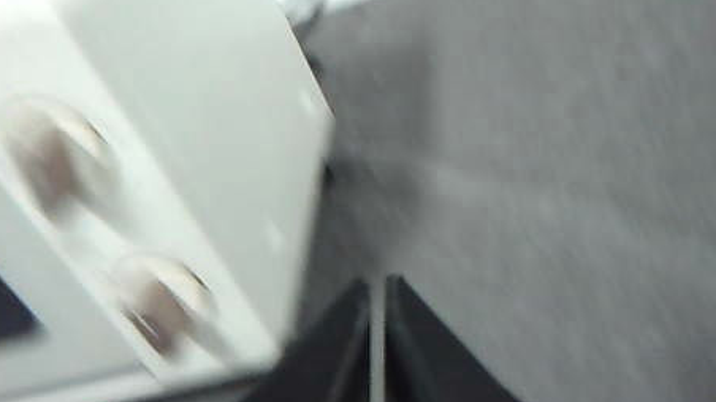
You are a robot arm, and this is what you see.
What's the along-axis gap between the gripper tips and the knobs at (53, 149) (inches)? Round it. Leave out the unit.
5
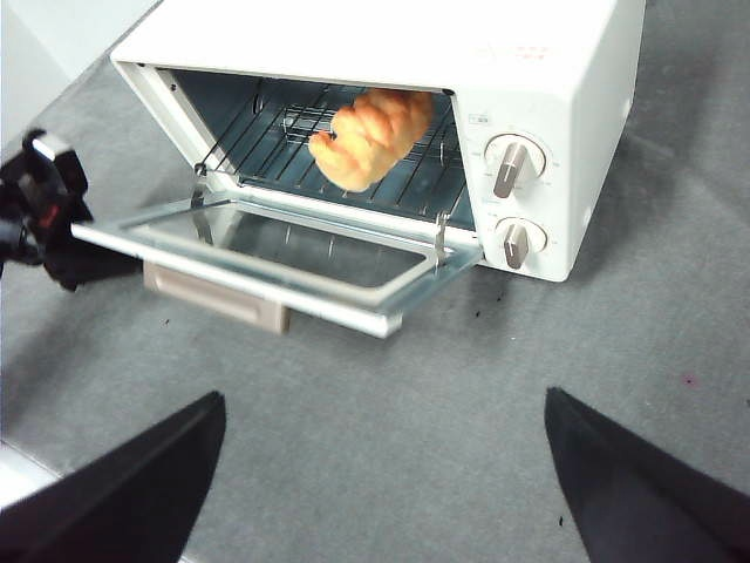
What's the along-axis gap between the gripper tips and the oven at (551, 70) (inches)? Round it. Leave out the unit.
8
